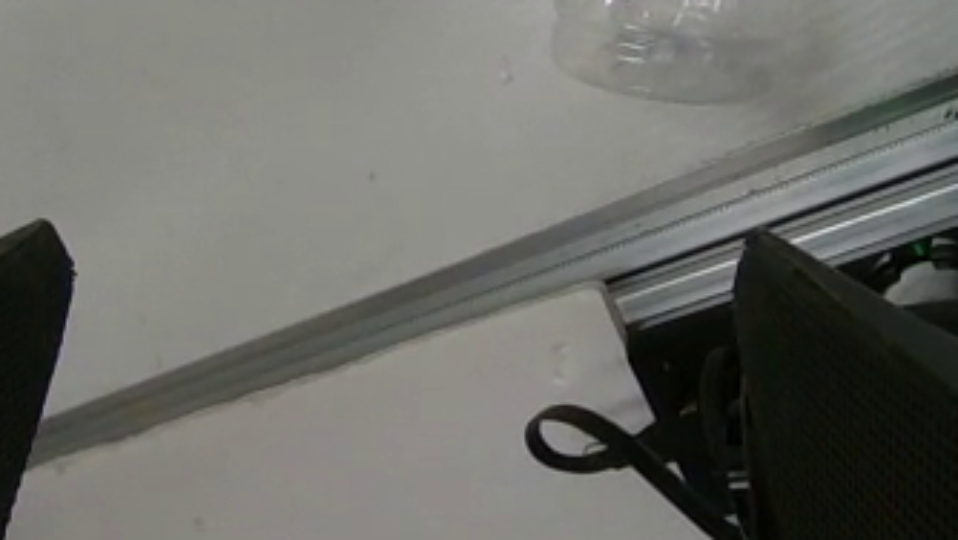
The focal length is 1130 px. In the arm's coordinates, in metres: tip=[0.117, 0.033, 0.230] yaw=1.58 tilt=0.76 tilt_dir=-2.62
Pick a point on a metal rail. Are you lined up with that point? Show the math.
Metal rail: at (904, 173)
Going straight down, the gripper lands at: (696, 37)
Gap right in the picture ≈ 0.056 m
Gap up in the picture ≈ -0.044 m
Picture right, in the arm's axes = (cos(yaw), sin(yaw)) = (cos(1.58), sin(1.58)) = (-0.009, 1.000)
Picture up, in the arm's axes = (-sin(yaw), cos(yaw)) = (-1.000, -0.009)
Move = gap right · picture right + gap up · picture up = 0.056 · (-0.009, 1.000) + (-0.044) · (-1.000, -0.009) = (0.043, 0.056) m
Target = tip + move = (0.117, 0.033) + (0.043, 0.056) = (0.160, 0.089) m
Distance to move = √(0.043² + 0.056²) = 0.071 m
Lined up (within 0.02 m)? 0.071 ≥ 0.02, so no
